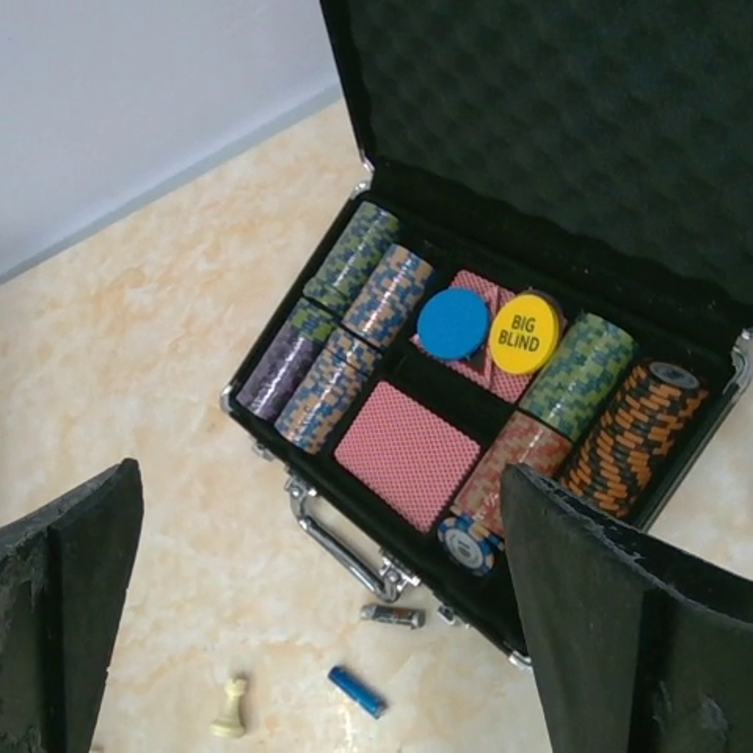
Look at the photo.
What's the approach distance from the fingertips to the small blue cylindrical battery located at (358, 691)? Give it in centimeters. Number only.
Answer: 4.9
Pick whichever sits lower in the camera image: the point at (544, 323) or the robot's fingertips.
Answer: The robot's fingertips.
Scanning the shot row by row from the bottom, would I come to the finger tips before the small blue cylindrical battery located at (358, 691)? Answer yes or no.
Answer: No.
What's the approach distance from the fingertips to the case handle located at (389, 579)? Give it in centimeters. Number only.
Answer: 10.1
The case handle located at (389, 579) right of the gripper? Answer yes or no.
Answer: Yes.
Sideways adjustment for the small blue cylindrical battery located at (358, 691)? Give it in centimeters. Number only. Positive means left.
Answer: -1.8
